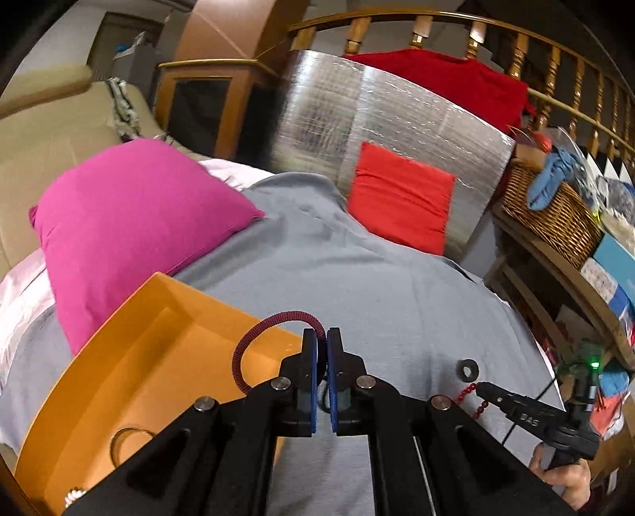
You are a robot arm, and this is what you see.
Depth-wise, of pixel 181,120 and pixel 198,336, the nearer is pixel 198,336.
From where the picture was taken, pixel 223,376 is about 0.229 meters away.
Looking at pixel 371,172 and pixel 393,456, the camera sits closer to pixel 393,456.
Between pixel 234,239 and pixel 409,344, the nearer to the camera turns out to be pixel 409,344.
